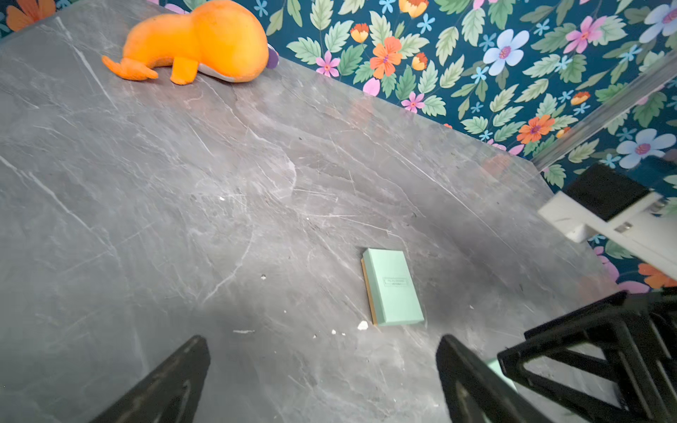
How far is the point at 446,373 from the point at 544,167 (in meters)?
0.86

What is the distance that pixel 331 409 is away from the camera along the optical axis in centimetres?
20.9

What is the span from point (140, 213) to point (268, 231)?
0.13m

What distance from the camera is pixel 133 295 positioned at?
0.20 m

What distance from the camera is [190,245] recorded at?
241 millimetres

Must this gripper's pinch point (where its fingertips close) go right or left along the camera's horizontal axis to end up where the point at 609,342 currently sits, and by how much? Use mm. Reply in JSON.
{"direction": "right", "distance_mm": 159}

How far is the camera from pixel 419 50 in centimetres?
52.9

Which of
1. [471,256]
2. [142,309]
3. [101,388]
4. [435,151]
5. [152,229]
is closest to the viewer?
[101,388]

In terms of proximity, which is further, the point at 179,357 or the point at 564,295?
the point at 564,295

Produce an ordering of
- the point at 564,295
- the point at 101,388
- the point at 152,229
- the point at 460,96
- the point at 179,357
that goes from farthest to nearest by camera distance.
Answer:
the point at 460,96, the point at 564,295, the point at 152,229, the point at 101,388, the point at 179,357

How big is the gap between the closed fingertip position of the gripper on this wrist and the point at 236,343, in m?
0.15

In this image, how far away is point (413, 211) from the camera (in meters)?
0.39

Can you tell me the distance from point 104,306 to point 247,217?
0.14 metres

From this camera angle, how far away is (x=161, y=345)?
19.1 centimetres

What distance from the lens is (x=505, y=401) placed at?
0.223 feet

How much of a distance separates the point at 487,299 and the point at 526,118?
1.796 ft

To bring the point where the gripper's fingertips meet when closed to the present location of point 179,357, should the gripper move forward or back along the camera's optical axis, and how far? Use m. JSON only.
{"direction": "back", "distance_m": 0.019}

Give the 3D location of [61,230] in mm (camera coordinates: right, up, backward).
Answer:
(-233, -15, -209)

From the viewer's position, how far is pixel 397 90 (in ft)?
1.93

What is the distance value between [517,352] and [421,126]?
0.52m

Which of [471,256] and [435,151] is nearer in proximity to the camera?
[471,256]

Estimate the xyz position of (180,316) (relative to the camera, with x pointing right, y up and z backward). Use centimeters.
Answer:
(-12.7, -8.4, -20.6)

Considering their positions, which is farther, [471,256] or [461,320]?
[471,256]

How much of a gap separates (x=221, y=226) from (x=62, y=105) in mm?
232

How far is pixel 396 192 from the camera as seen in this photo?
405mm

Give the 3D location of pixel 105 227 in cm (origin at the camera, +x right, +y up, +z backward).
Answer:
(-20.7, -1.3, -22.3)

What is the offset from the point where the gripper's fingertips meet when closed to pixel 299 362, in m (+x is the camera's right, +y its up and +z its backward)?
(-0.025, -0.079, -0.124)
